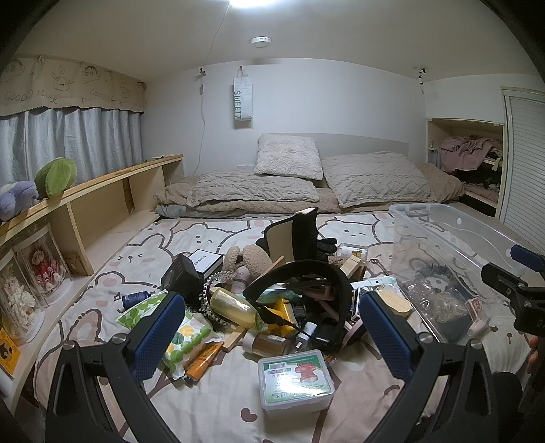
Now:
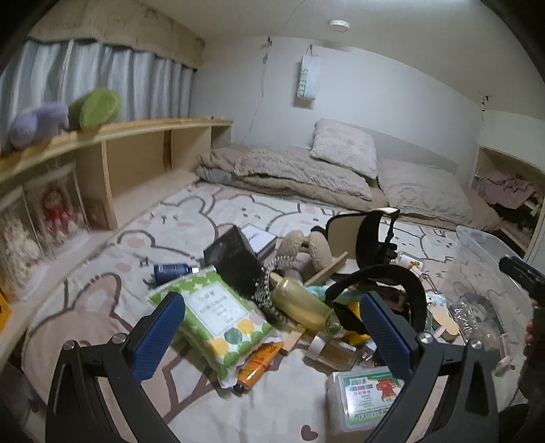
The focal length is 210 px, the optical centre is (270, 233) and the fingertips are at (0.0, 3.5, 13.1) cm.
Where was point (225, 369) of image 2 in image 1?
[173, 364]
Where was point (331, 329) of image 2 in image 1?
[259, 325]
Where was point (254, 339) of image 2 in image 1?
[194, 340]
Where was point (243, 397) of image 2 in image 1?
[193, 388]
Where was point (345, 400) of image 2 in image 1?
[263, 382]
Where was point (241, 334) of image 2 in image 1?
[183, 336]
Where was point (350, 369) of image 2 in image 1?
[275, 356]
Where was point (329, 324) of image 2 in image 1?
[258, 321]
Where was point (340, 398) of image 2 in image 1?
[261, 381]
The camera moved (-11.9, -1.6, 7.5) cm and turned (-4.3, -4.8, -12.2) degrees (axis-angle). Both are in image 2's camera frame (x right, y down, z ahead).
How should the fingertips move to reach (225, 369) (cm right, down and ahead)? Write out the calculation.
Match in image 1: (173, 364)
Lens distortion: too large to triangulate
Estimated depth ~ 22.3 cm
Right of the camera ~ -5.7 cm
Down from the camera ~ 17.2 cm
From the fingertips = (right, down, depth) - fingertips = (-5.7, 17.2, 22.3) - (0.0, 3.5, 13.1) = (-5.7, 13.7, 9.2) cm
Would closing now pinch that exact spot? no
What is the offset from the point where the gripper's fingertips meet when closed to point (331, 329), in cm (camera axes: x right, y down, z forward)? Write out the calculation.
Match in image 1: (259, 325)
Lens distortion: too large to triangulate
Estimated depth ~ 29.5 cm
Right of the camera ~ 9.7 cm
Down from the camera ~ 14.9 cm
From the fingertips = (right, down, depth) - fingertips = (9.7, 14.9, 29.5) - (0.0, 3.5, 13.1) = (9.7, 11.4, 16.4) cm
Would closing now pinch that exact spot? no
